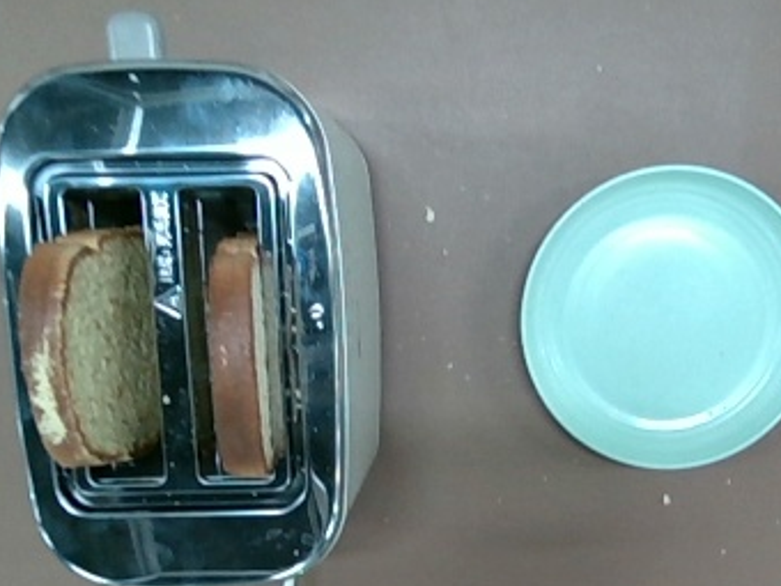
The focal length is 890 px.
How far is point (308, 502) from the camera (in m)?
0.43
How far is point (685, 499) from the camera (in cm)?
62.6
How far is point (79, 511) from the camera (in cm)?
42.2
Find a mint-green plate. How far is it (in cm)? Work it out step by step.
Pixel: (674, 304)
Endpoints: (671, 166), (671, 467)
Span in the image = 467 − 166 = 301 px
True span ≈ 19.7 cm
Depth = focal length × true span / span in the image = 890 × 19.7 / 301 = 58.2 cm
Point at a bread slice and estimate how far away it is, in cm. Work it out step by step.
Pixel: (86, 320)
Endpoints: (78, 233), (99, 462)
Span in the image = √((99 − 78)² + (462 − 233)²) = 230 px
True span ≈ 10.0 cm
Depth = focal length × true span / span in the image = 890 × 10.0 / 230 = 38.7 cm
